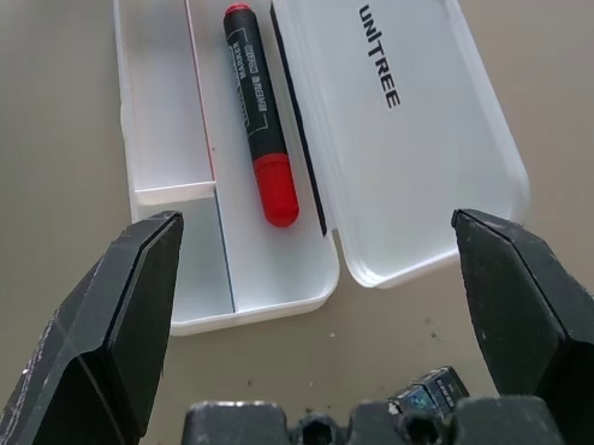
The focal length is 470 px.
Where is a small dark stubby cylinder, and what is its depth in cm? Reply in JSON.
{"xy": [242, 27], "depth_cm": 24.9}
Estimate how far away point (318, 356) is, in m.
0.206
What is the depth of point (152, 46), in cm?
25.4
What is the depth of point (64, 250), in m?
0.211
